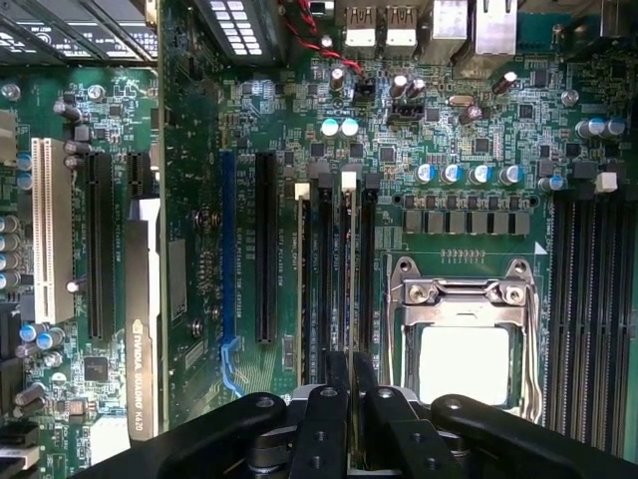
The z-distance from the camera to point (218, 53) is 17.3 cm.
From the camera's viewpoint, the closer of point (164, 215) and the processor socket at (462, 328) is point (164, 215).
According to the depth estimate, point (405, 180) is 19.0 cm from the camera.
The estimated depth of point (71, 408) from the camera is 19.7 cm.
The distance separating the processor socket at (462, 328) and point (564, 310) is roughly 5.3 cm.
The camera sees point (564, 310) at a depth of 19.1 cm.
